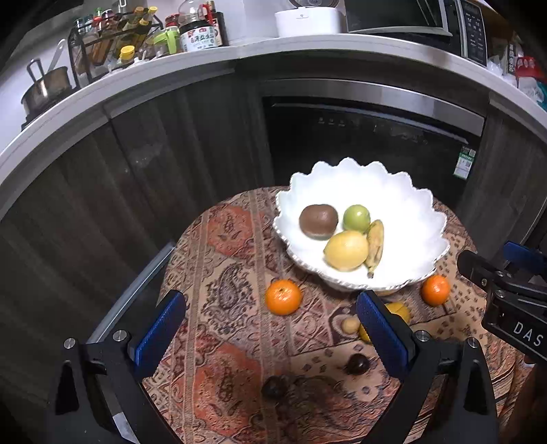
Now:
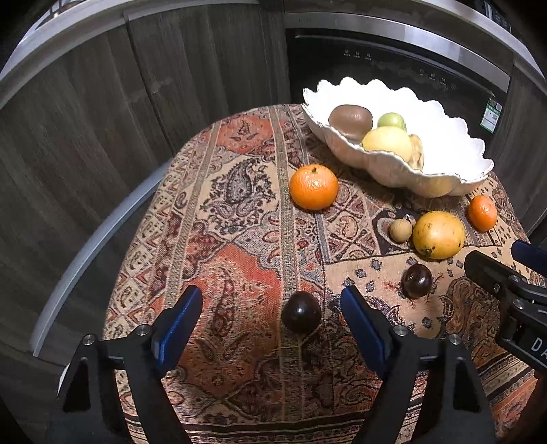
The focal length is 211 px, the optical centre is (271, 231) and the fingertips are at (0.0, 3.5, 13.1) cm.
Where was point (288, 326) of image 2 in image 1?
[266, 396]
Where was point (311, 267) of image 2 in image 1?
[281, 358]
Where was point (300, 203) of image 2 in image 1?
[273, 311]
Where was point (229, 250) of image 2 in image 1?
[225, 346]
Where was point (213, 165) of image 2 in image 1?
[206, 268]
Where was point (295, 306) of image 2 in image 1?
[269, 385]
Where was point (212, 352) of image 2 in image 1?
[221, 411]
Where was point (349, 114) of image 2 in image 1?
[316, 216]
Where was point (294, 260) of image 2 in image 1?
[269, 353]
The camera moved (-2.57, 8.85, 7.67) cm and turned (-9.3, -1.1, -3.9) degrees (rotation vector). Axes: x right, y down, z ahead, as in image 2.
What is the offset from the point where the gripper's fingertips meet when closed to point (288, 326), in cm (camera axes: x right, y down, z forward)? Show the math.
Match in image 1: (266, 396)
Lens distortion: too large to triangulate
Depth by eye ≈ 13.6 cm
Right of the camera ≈ 1.2 cm
Down from the camera ≈ 6.6 cm
From the fingertips = (right, down, depth) − fingertips = (1.2, 6.6, 13.6) − (0.0, 3.5, 13.1) = (1.2, 3.1, 0.5) cm
Between the fingers? no
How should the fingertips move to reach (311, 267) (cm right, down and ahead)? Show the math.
Match in image 1: (281, 358)
Lens distortion: too large to triangulate
Depth by eye ≈ 17.1 cm
Right of the camera = (x − centre x) × depth / focal length = (311 − 271) × 17.1 / 211 = 3.2 cm
Down from the camera = (y − centre y) × depth / focal length = (267 − 231) × 17.1 / 211 = 2.9 cm
From the fingertips = (right, down, depth) − fingertips = (3.2, 2.9, 17.1) − (0.0, 3.5, 13.1) = (3.2, -0.6, 4.0) cm
Between the fingers? no
